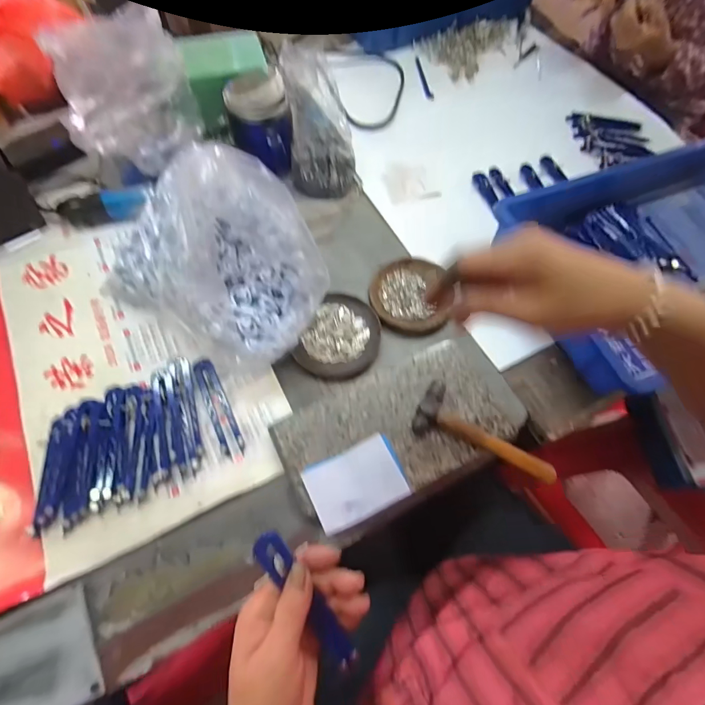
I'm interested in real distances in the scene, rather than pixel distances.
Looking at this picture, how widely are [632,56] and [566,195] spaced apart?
0.67m

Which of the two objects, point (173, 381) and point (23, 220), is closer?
point (173, 381)

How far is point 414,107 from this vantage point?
719 millimetres

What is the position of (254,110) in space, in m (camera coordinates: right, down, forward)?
(-0.134, -0.329, 0.528)

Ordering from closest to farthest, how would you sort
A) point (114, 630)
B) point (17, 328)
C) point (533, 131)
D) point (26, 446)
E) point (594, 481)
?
1. point (114, 630)
2. point (26, 446)
3. point (17, 328)
4. point (533, 131)
5. point (594, 481)

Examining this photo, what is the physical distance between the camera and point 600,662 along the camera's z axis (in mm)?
205

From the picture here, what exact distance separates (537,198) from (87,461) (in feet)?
2.02

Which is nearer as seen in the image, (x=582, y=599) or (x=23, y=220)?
(x=582, y=599)

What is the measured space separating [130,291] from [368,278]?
0.30 metres

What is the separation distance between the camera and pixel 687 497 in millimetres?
572

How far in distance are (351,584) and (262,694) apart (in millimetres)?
84

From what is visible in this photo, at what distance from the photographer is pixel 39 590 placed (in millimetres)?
367

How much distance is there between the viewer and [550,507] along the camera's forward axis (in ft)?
2.85

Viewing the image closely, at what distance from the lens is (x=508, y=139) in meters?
0.70

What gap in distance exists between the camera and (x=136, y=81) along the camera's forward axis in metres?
0.47

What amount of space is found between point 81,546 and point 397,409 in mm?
350

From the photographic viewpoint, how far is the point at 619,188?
56.0 centimetres

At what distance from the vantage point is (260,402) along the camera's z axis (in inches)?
18.14

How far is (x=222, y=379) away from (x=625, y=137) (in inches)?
32.71

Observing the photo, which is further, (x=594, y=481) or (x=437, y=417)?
(x=594, y=481)

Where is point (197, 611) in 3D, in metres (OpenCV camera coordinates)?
(-0.147, 0.245, 0.367)

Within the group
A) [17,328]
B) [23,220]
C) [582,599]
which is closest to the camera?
[582,599]

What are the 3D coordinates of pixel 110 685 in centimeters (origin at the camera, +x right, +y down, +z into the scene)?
(-21.0, 28.9, 33.6)
